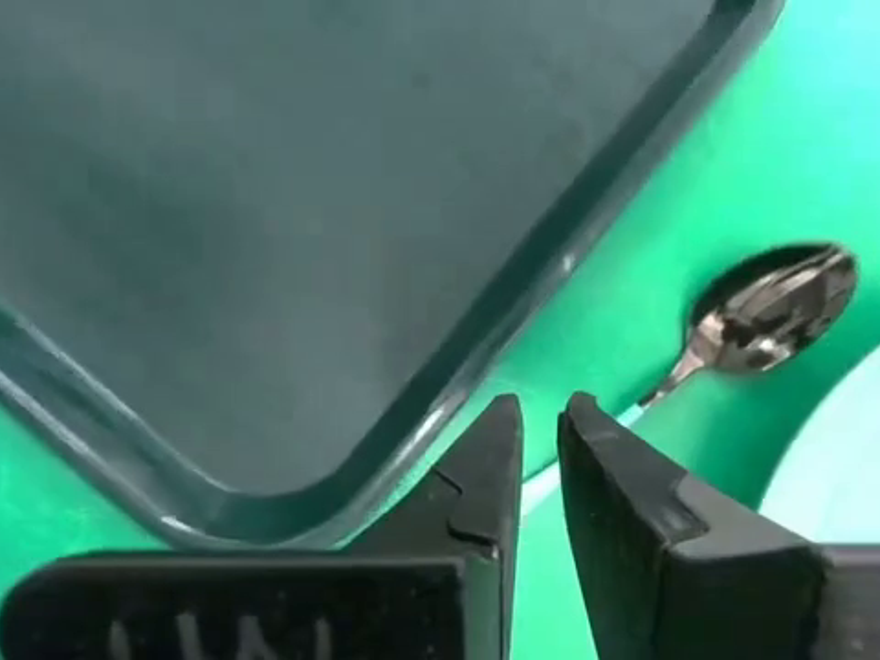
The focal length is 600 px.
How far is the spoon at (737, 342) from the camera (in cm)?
23.5
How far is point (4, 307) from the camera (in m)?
0.26
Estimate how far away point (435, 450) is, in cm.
22.9
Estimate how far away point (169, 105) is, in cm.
25.2
